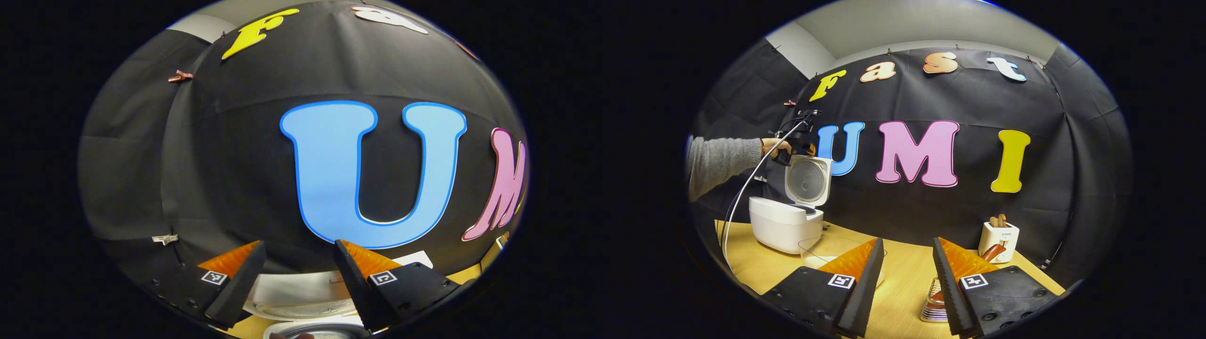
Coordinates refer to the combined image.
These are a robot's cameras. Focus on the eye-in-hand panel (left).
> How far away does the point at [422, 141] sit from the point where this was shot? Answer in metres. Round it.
Around 0.17 m.
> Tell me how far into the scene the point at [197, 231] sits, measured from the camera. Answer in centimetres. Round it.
It's roughly 40 cm from the lens.
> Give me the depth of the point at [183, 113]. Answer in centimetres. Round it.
Estimated at 39 cm.
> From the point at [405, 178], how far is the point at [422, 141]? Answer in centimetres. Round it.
It's about 7 cm.
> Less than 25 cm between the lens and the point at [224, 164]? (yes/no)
no
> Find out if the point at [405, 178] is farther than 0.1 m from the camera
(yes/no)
yes
